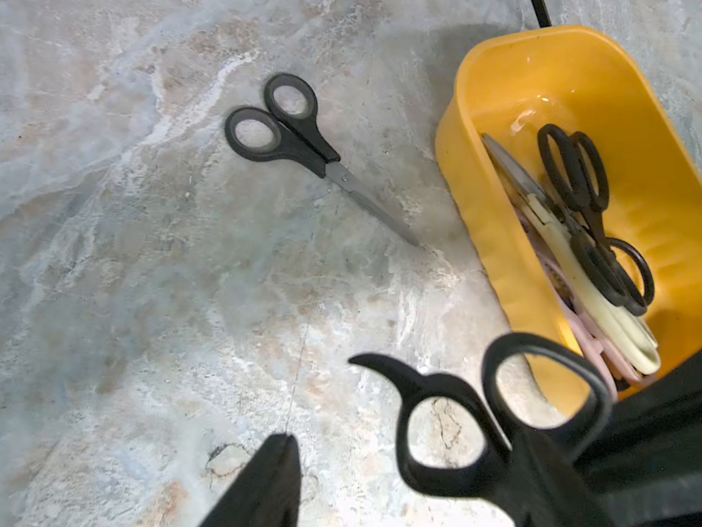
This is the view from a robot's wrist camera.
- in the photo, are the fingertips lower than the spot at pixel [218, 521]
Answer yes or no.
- no
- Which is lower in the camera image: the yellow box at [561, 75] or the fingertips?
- the fingertips
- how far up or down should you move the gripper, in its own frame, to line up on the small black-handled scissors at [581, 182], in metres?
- down 0.023m
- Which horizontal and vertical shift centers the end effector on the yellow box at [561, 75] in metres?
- right 0.121m, up 0.039m
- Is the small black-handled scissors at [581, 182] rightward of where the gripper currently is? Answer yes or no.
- yes
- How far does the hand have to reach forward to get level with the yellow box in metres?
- 0.267m
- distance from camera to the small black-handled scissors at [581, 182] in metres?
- 0.299m
